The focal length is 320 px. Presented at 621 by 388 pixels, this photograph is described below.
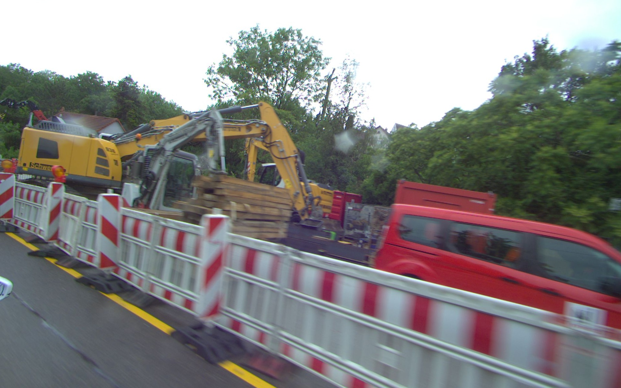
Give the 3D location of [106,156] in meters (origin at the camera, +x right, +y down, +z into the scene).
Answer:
(-6.89, -1.50, 10.71)

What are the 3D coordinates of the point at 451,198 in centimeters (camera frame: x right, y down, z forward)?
(373, -11, 857)

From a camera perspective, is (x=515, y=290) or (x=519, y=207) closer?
(x=515, y=290)

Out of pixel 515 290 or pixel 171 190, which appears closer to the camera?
pixel 515 290

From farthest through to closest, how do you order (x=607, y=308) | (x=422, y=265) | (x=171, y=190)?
(x=171, y=190) → (x=422, y=265) → (x=607, y=308)

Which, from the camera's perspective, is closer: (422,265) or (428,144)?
(422,265)

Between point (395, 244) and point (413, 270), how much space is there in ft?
1.65

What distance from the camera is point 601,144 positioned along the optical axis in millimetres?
6702

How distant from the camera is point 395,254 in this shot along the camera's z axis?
17.1ft

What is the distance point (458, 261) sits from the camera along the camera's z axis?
4.66m

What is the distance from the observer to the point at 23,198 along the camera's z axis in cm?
745

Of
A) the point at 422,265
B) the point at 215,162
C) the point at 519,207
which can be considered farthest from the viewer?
the point at 519,207

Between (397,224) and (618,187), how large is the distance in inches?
446

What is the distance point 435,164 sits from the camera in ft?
43.5

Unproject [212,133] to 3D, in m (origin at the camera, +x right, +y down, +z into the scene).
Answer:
(-2.21, -1.48, 7.12)

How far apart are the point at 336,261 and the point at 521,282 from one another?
4138 millimetres

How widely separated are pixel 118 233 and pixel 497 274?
211 inches

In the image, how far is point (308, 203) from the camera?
1155 cm

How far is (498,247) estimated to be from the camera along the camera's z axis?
4.50m

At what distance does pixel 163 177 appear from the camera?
7.63 m

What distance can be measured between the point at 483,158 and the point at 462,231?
28.2 feet

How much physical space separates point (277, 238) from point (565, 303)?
459 centimetres

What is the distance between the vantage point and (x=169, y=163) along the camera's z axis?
7.60 meters
